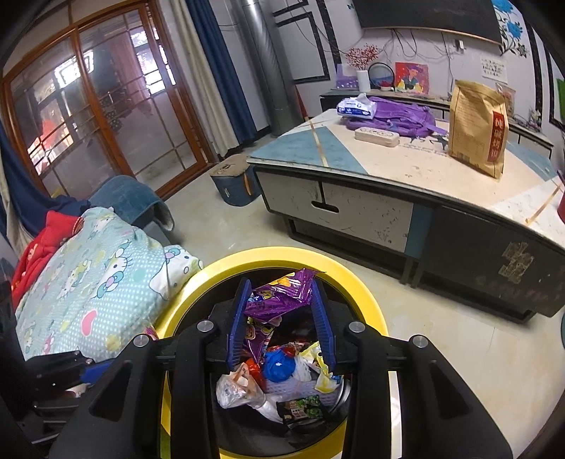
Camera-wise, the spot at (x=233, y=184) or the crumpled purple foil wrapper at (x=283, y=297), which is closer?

The crumpled purple foil wrapper.

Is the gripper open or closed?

The gripper is partly open, with a gap between its two fingers.

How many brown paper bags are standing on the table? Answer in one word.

One

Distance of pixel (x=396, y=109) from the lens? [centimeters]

69.5 centimetres.

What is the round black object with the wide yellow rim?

It is a bin with rubbish in it.

